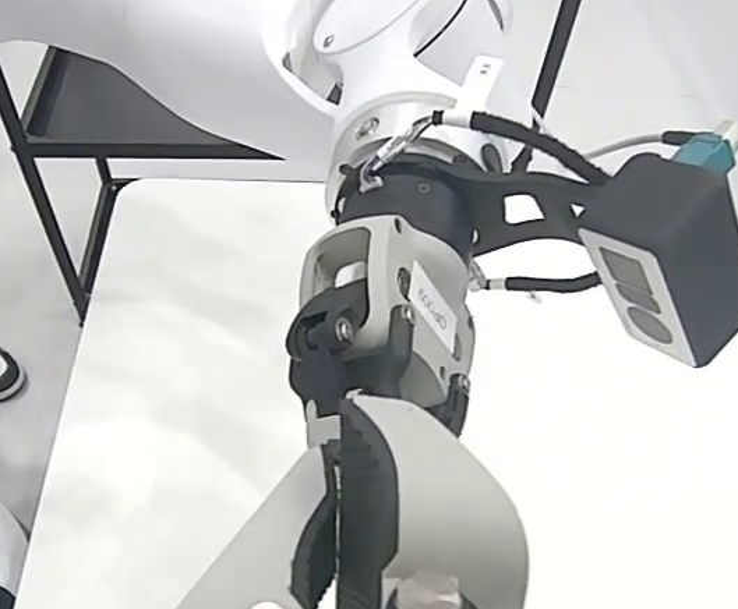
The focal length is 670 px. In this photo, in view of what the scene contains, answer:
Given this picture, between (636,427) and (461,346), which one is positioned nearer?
(461,346)

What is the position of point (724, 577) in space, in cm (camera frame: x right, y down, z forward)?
(24.2, 18.9, 44.4)

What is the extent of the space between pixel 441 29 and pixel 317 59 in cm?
5.8

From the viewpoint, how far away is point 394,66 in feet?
0.942

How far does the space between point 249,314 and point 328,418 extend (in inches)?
14.02

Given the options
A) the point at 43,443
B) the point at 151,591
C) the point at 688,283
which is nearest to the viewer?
the point at 688,283

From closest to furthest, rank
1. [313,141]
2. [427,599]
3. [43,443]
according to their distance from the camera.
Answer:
[427,599]
[313,141]
[43,443]

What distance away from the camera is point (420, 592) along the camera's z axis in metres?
0.078

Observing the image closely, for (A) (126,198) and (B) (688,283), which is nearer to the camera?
(B) (688,283)

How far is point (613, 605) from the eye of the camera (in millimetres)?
425

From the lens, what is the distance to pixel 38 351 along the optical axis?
1.196 meters

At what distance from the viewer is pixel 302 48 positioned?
32.3 centimetres

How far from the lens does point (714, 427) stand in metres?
0.524

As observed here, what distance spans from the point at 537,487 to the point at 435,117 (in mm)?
307

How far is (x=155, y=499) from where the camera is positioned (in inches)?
17.56

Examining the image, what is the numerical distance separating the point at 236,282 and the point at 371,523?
49.5 cm

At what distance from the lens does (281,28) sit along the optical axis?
31.6 cm

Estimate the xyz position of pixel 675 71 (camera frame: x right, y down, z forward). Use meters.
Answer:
(0.821, -0.621, 1.929)

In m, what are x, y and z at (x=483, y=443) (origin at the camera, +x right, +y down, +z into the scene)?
(0.080, 0.108, 0.497)

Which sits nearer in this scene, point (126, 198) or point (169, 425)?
point (169, 425)

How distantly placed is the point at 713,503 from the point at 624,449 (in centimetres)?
7.3

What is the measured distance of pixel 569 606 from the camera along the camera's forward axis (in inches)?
16.61

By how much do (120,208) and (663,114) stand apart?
156.7 cm
